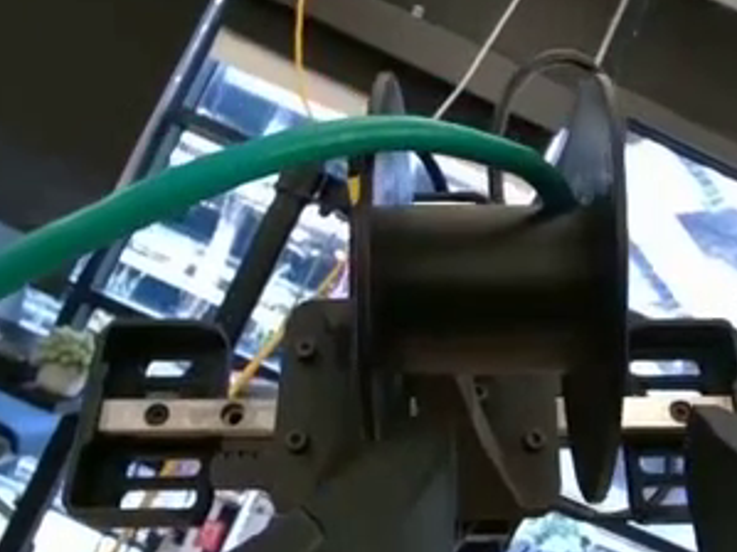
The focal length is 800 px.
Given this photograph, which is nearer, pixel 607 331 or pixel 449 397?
pixel 607 331

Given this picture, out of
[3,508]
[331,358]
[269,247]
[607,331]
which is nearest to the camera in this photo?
[607,331]

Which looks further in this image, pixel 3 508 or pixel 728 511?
pixel 3 508

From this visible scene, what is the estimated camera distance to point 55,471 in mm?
2374

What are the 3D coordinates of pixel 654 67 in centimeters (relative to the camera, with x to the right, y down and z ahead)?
(130.5, -95.3, 351.3)

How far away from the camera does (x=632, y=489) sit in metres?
0.22

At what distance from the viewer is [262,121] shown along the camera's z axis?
3.78m

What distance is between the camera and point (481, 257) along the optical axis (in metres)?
0.13

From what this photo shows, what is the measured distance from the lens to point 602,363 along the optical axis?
0.12 m

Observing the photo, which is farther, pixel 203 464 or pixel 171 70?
pixel 171 70

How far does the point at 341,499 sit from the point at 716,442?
0.137 feet

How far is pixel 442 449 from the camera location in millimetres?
86

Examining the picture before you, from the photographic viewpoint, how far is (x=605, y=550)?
335.8 cm

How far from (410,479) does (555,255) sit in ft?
0.19

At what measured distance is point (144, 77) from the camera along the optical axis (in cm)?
368.8

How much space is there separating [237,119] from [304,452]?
12.192 ft

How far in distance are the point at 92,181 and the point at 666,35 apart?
2.63m

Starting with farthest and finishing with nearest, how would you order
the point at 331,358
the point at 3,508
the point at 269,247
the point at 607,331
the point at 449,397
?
the point at 3,508, the point at 269,247, the point at 331,358, the point at 449,397, the point at 607,331

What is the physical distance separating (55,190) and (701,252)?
2.88 meters

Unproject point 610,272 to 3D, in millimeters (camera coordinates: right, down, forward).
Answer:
(37, -1, 118)

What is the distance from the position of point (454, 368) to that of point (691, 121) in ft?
12.11

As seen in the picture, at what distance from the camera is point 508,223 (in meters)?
0.13

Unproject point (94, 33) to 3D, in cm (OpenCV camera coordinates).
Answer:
(-117.6, -106.1, 370.9)
